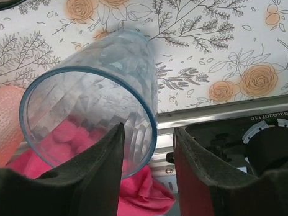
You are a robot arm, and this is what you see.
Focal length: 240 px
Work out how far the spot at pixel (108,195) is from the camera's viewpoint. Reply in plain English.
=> Around 9.5 centimetres.
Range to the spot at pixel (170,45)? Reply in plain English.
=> 25.3 centimetres.
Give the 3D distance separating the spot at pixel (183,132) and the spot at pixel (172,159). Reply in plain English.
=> About 20.1 centimetres.
